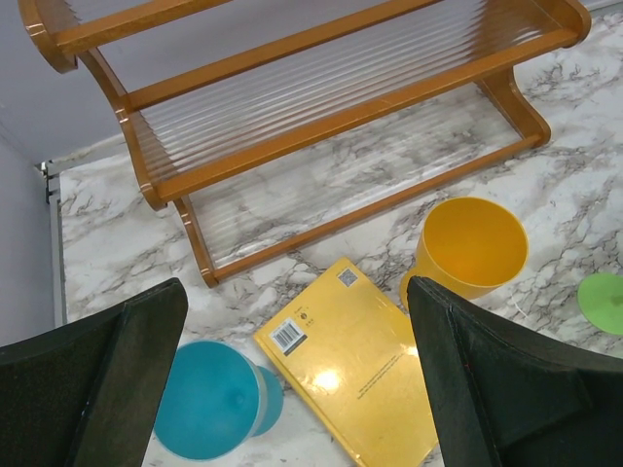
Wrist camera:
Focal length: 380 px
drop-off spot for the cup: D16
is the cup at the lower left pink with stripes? no, it's plain blue
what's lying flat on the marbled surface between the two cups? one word book
How far the fingers are from the blue goblet near column 209, row 399? Answer in mm. Approximately 255 mm.
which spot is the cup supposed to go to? the cup should go to spot D16.
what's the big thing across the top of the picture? it's a wooden-framed rack with clear ridged shelves.
